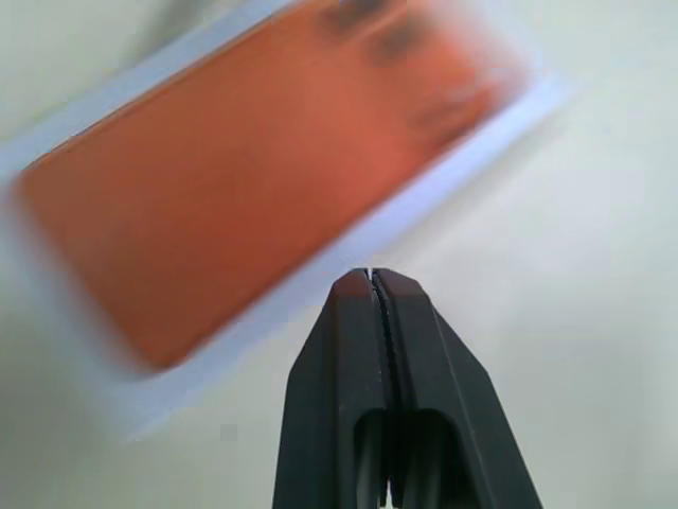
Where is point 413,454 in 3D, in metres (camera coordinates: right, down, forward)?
(0.012, 0.030, 0.062)

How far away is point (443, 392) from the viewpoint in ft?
0.199

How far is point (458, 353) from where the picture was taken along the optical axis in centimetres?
6.9

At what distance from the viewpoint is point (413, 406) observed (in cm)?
5.9

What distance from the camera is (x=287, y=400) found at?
6.3 centimetres

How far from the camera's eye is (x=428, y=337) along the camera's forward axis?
69 millimetres

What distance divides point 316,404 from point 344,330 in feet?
0.044

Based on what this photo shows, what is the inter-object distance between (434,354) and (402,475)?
20 millimetres

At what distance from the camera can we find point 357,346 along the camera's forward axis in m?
0.067

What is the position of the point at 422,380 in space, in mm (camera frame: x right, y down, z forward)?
(13, 19, 62)

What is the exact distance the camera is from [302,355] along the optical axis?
0.070 meters

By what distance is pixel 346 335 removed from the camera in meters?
0.069

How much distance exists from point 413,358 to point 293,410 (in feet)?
0.065

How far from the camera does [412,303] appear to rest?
76 millimetres

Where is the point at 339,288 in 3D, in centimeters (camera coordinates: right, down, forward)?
(0.1, 0.7, 8.1)
